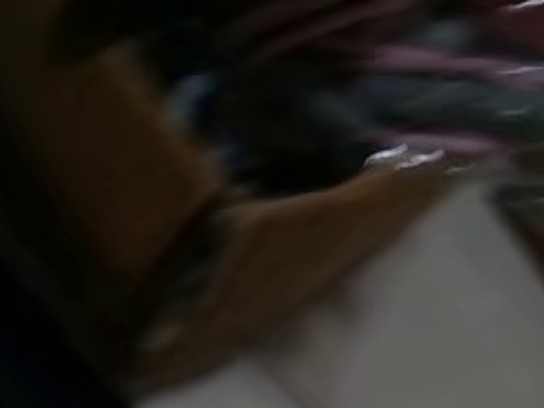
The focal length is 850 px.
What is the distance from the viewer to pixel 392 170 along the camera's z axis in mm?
466

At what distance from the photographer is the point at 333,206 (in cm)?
44.4

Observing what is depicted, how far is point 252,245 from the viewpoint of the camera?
43.4cm

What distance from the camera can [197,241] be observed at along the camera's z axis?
0.423 meters

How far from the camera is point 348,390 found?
28.34 inches

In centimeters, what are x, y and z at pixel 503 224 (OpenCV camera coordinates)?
(22.7, 2.2, 84.4)

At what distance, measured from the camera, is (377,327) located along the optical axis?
759 millimetres

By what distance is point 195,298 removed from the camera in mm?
479

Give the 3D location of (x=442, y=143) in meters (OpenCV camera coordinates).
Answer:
(0.095, -0.033, 0.483)

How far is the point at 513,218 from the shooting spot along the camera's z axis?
85.1cm

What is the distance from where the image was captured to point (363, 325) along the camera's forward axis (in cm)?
75.6
